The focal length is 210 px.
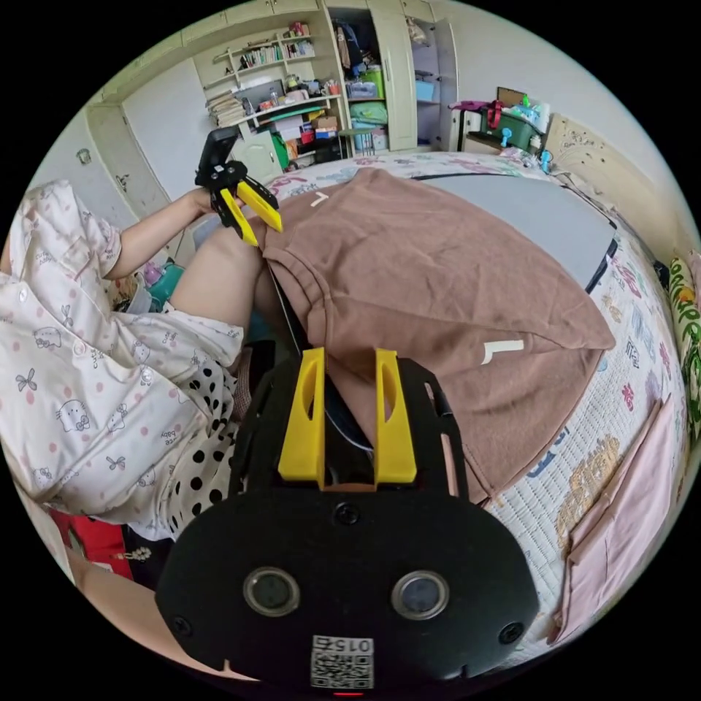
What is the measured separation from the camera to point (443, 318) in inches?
9.05

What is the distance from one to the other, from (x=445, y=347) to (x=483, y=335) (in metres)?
0.053

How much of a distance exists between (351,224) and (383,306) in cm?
20.9

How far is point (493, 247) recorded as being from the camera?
0.908ft

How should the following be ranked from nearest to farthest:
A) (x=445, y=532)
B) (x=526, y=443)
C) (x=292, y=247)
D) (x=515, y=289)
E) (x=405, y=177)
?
(x=445, y=532)
(x=526, y=443)
(x=515, y=289)
(x=292, y=247)
(x=405, y=177)

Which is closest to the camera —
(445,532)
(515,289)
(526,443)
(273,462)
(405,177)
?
(445,532)

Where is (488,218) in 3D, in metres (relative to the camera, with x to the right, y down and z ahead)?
(0.297, -0.293, 0.317)

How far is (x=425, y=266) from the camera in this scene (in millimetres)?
269

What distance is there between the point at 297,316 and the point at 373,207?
29.4 cm

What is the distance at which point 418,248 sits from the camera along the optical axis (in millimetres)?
289

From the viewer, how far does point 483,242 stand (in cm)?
28.5

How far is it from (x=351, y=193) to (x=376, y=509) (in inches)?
22.17

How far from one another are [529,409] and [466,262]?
22.3 centimetres

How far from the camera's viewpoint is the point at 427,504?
4.6cm

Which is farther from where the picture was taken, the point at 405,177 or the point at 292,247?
the point at 405,177

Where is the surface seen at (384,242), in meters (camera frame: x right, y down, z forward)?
(0.060, -0.186, 0.302)

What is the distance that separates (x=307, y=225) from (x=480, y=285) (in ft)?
1.068

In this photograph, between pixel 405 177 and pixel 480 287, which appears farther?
pixel 405 177

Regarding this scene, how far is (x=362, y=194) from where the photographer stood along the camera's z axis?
394 mm

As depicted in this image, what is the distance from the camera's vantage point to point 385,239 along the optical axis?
1.006 feet

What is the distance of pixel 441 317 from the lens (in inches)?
9.08

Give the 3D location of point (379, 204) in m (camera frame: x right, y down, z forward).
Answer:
(0.068, -0.326, 0.367)

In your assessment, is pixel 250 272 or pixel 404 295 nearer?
pixel 404 295
